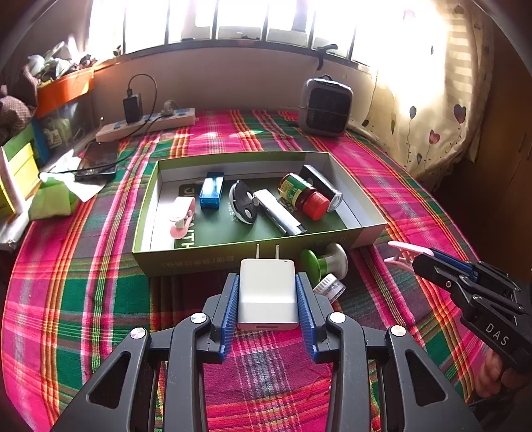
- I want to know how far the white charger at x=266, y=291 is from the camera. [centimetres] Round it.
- 10cm.
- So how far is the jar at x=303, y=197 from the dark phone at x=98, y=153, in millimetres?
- My estimate is 366mm.
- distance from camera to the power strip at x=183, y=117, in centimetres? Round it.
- It's roughly 39cm from the lens.
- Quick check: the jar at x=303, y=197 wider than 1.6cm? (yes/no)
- Yes
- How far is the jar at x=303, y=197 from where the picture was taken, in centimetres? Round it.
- It's 21cm away.
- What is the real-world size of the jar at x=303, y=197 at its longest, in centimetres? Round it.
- I'd guess 6cm.
